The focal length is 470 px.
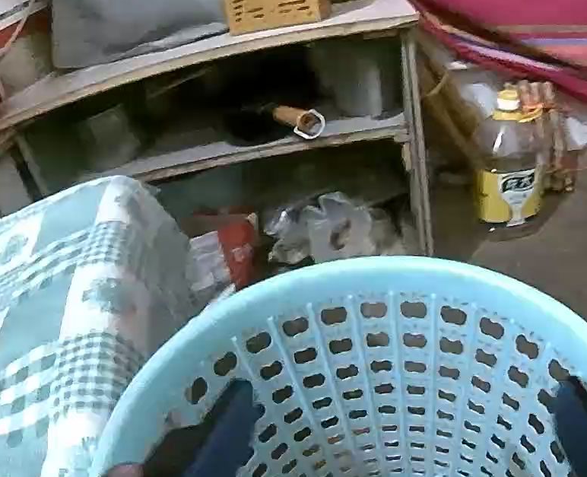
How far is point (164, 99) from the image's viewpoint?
0.962m

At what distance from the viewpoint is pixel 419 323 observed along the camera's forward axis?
26.2cm

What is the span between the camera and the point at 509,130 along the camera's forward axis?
0.885 metres

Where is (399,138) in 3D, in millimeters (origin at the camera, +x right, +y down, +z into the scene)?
(171, -165, 746)

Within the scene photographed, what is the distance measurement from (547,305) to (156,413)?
203 millimetres

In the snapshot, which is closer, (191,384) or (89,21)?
(191,384)

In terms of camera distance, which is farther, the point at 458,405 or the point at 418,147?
the point at 418,147

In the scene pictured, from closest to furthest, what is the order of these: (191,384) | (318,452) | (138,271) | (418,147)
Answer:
(191,384)
(318,452)
(138,271)
(418,147)

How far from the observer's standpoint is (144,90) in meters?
0.899

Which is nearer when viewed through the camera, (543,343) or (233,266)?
(543,343)

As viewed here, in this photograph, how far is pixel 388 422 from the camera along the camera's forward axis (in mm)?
318

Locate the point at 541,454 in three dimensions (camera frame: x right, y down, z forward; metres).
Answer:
(0.139, 0.128, 0.224)

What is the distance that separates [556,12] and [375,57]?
552 millimetres

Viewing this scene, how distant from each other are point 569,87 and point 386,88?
24.29 inches

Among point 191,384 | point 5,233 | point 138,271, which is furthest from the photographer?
point 5,233

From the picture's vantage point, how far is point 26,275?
0.390m

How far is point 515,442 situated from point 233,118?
0.692 metres

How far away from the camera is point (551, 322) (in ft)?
0.651

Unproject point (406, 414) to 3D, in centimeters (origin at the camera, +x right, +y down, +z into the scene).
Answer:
(7.7, 12.6, 31.0)

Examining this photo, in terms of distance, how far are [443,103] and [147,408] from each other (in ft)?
3.027

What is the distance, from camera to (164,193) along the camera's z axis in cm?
101.7

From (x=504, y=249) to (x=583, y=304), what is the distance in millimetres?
228

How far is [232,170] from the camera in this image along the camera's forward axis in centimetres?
101.4
